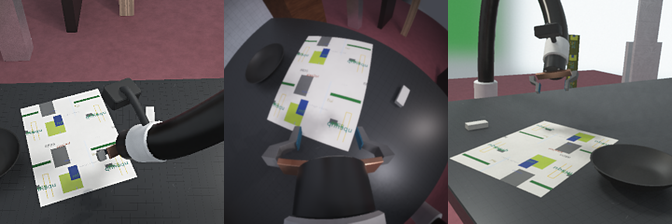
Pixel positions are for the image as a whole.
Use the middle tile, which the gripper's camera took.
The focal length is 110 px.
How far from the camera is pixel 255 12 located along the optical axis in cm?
26.8

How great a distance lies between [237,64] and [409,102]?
67.5 cm

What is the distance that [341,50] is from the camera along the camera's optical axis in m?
0.260

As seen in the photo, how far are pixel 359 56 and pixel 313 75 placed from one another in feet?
0.432

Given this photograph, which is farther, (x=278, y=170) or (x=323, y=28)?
(x=323, y=28)

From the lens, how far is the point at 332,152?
0.672 feet

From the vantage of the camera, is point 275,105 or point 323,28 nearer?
point 275,105

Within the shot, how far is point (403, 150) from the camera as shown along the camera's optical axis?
19.4cm

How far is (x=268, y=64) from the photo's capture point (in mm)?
267

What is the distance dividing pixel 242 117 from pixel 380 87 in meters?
0.401

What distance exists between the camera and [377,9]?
1.359 m

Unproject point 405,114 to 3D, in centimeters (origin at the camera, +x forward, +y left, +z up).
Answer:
(21.1, -16.3, -0.6)

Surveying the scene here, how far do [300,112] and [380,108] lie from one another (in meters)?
0.177

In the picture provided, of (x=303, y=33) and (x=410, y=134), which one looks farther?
(x=303, y=33)

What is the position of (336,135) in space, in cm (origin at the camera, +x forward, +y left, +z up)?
(21.2, -0.1, -4.7)

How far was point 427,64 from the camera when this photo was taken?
101.2 centimetres

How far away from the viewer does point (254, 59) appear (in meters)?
0.258
